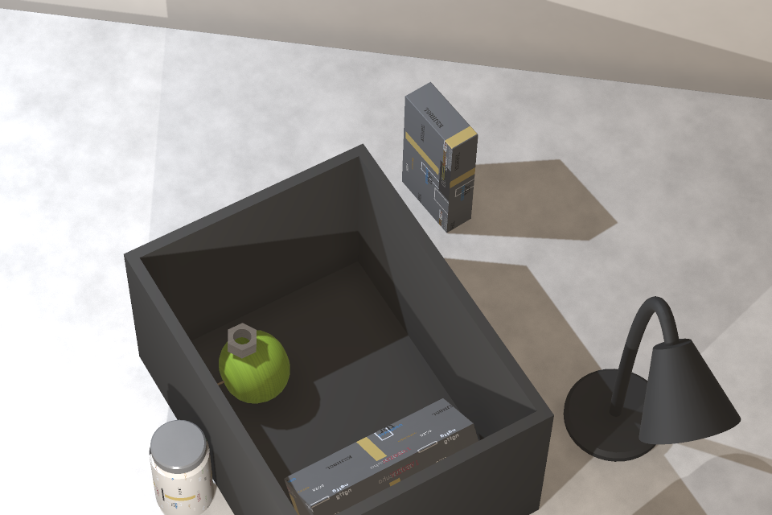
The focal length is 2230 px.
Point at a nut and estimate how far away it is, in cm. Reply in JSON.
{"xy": [239, 348], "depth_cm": 249.0}
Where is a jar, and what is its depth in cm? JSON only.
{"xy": [181, 468], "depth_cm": 238.9}
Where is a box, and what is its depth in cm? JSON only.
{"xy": [380, 459], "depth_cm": 243.1}
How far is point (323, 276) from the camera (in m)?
2.661
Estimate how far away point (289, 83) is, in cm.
282.4
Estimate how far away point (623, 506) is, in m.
2.507
